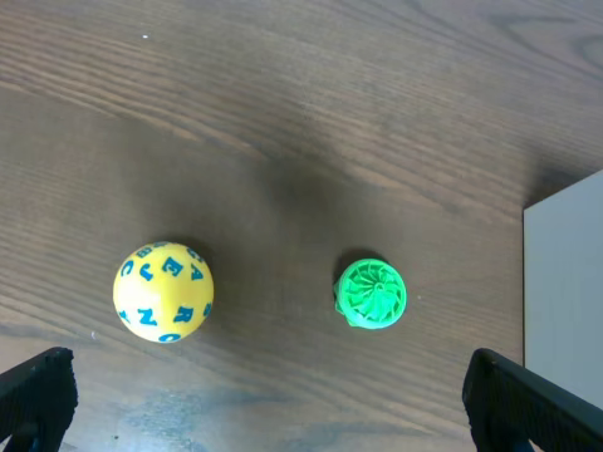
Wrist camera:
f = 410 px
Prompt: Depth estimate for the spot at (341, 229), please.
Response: about 34.8 centimeters

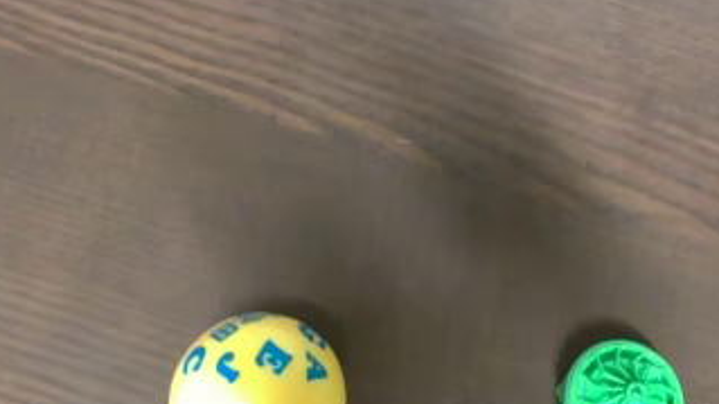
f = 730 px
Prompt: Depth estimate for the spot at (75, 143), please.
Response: about 37.0 centimeters

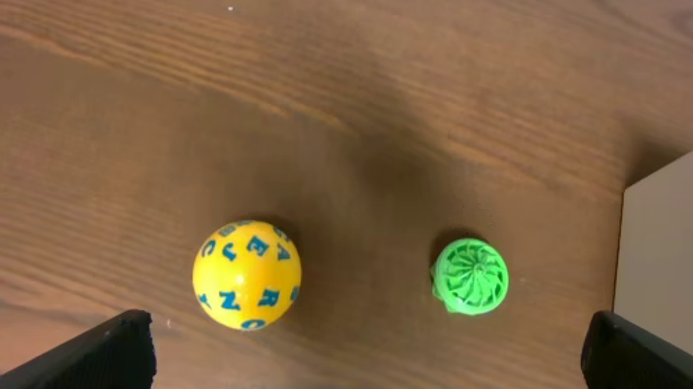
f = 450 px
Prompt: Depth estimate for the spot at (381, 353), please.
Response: about 31.0 centimeters

